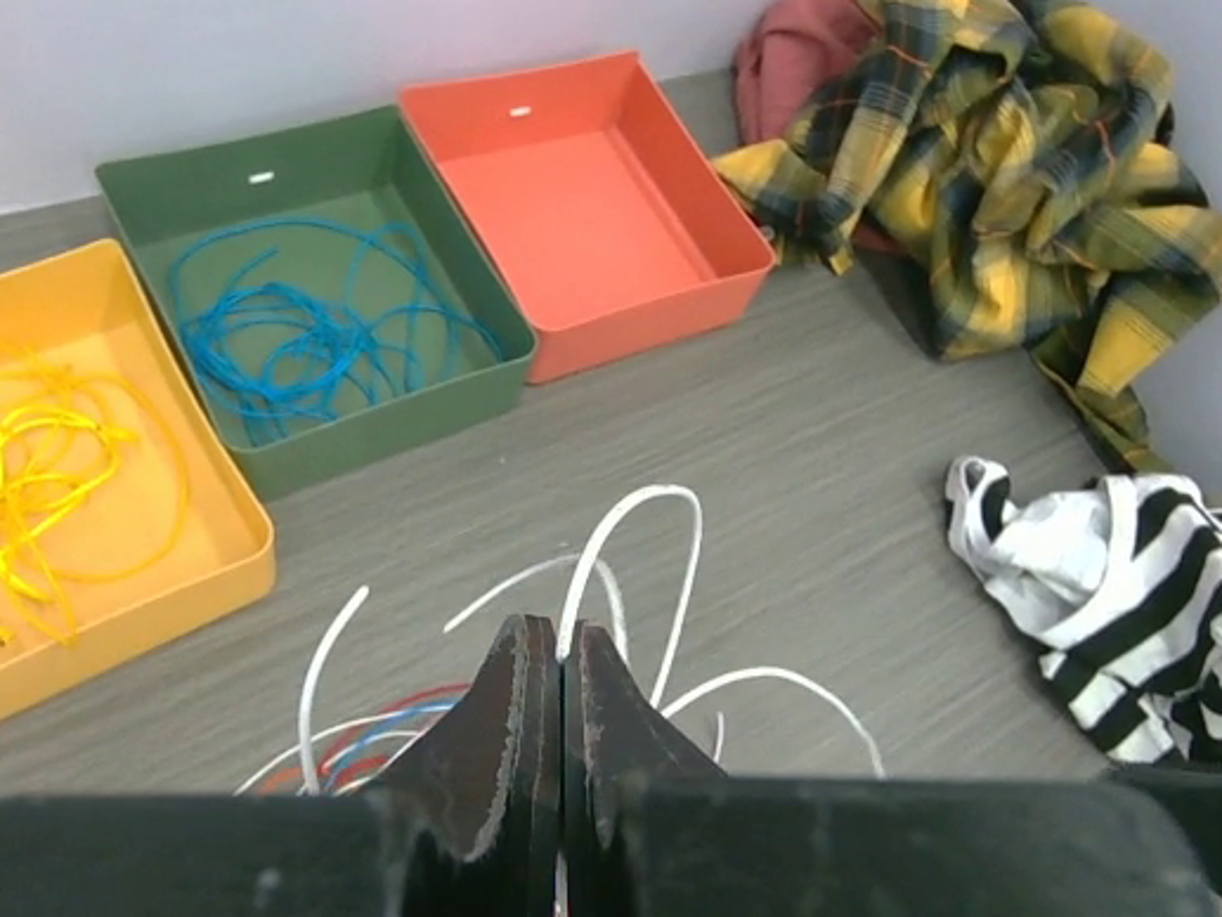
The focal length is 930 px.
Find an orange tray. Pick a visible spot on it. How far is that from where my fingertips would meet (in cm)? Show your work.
Where the fingertips would meet: at (557, 641), depth: about 14.9 cm
Orange tray: at (615, 237), depth: about 65.3 cm
Ahead = object depth - fingertip depth = 65.3 - 14.9 = 50.4 cm
Right of the fingertips: about 2.9 cm
Down from the fingertips: about -22.2 cm
Distance = sqrt(ahead^2 + right^2 + down^2) = sqrt(50.4^2 + 2.9^2 + (-22.2)^2) = 55.1 cm
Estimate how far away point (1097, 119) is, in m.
0.55
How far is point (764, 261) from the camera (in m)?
0.60
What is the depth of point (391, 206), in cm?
61.7
